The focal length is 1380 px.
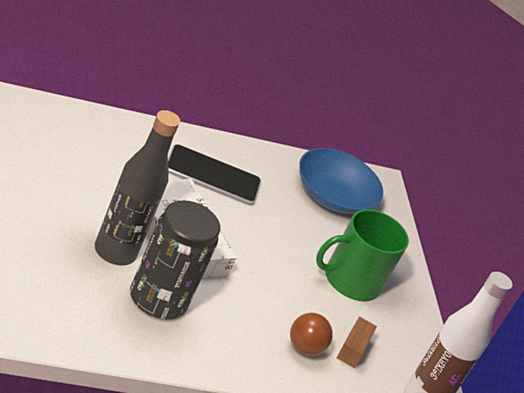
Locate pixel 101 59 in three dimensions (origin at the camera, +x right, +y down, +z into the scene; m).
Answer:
(-0.394, -0.336, 3.366)

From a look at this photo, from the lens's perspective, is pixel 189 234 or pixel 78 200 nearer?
pixel 189 234

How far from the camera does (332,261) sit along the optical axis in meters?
1.945

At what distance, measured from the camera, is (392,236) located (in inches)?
76.99

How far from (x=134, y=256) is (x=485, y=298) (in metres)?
0.465

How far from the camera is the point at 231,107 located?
3409 mm

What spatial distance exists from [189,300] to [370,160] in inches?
68.56

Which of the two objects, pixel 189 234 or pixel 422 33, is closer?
pixel 189 234

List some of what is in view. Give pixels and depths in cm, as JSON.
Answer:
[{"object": "bottle", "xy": [460, 341], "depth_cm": 172.8}, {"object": "block", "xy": [356, 342], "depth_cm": 182.7}]

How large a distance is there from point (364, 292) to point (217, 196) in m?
0.260

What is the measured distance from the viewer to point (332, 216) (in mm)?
2066

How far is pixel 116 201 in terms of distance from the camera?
5.798 feet

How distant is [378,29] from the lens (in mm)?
3972

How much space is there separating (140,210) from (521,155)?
2.152 metres

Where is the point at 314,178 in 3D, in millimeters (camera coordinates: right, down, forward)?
(81, -28, 2115)

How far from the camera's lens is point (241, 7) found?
378.7cm

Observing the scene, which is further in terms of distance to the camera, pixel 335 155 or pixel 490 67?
pixel 490 67

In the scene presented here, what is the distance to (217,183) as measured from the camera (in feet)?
6.604
